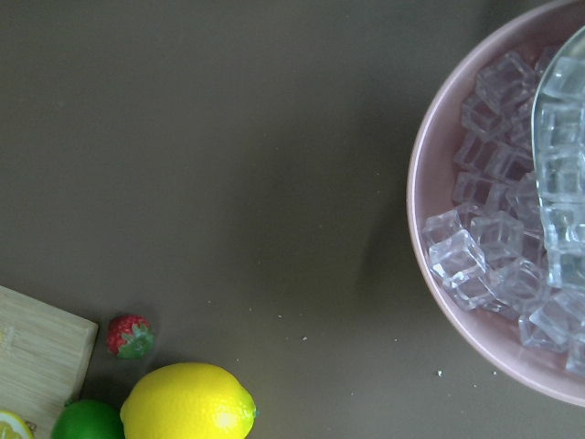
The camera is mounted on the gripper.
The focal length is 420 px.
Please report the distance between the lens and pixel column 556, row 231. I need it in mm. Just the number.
215
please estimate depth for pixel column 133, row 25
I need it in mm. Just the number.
340
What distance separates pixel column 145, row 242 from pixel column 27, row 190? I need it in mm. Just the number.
112
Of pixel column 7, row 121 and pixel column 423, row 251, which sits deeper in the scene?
pixel column 7, row 121
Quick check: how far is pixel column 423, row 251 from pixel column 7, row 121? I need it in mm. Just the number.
349
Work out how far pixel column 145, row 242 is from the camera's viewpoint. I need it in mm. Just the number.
334
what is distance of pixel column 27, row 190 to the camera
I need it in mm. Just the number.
349
